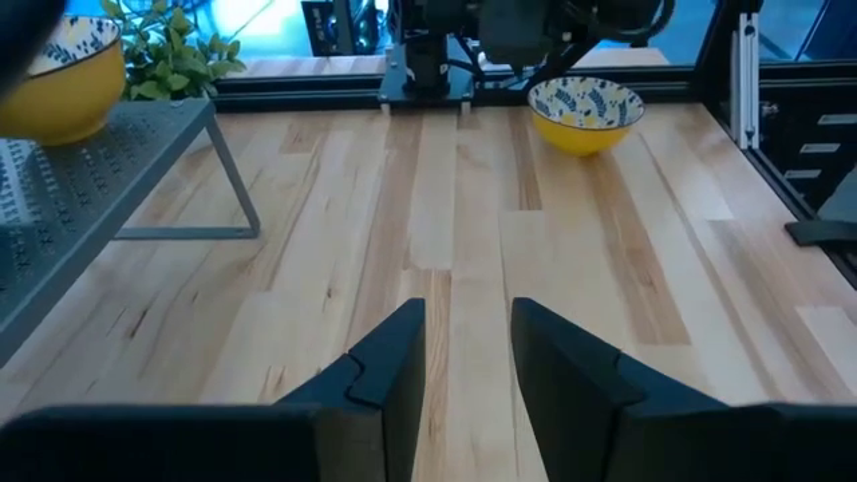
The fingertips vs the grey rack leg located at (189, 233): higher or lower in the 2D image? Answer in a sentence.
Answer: The fingertips are lower in the 2D image.
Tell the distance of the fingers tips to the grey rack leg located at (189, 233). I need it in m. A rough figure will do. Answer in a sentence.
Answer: The separation between the fingertips and the grey rack leg located at (189, 233) measures 0.40 metres.
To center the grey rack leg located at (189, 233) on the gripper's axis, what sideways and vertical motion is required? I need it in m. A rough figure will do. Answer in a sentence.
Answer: The in-plane displacement from the gripper axis to the grey rack leg located at (189, 233) amounts to 0.25 metres to the left and 0.08 metres down.
